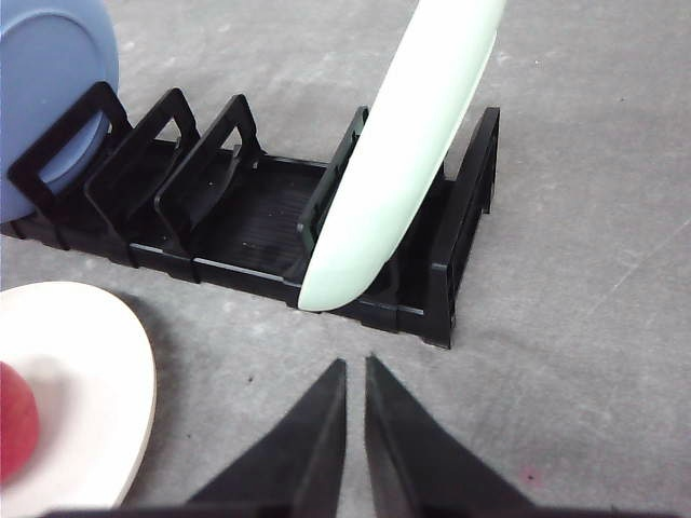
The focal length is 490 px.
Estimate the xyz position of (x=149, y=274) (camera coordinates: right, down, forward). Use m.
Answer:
(-0.148, 0.012, 0.353)

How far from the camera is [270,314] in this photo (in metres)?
0.315

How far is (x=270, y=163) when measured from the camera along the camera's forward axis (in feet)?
1.243

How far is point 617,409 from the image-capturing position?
9.71 inches

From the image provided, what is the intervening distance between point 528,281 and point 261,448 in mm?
249

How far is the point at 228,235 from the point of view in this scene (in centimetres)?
35.8

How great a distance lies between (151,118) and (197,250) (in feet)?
0.319

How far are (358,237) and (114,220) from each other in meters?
0.220

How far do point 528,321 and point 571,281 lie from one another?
0.039 meters

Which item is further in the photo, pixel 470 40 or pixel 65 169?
pixel 65 169

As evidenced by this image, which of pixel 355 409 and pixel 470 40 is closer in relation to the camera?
pixel 470 40

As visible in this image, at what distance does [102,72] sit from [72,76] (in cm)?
3.0

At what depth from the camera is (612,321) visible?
274 mm

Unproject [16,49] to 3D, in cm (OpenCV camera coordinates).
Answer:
(-20.6, -12.7, 29.6)

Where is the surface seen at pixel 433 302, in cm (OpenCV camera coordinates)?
(4.0, 2.3, 24.9)

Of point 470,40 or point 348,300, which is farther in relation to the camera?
point 348,300

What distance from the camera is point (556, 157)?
0.356m

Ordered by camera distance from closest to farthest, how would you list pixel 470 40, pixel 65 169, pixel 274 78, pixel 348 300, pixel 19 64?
pixel 470 40, pixel 348 300, pixel 19 64, pixel 65 169, pixel 274 78

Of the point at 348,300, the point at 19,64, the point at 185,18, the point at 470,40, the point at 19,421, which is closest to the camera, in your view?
the point at 470,40

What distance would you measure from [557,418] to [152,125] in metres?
0.311

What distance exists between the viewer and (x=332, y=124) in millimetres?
422

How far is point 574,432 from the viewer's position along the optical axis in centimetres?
24.3

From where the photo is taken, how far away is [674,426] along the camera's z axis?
237 mm
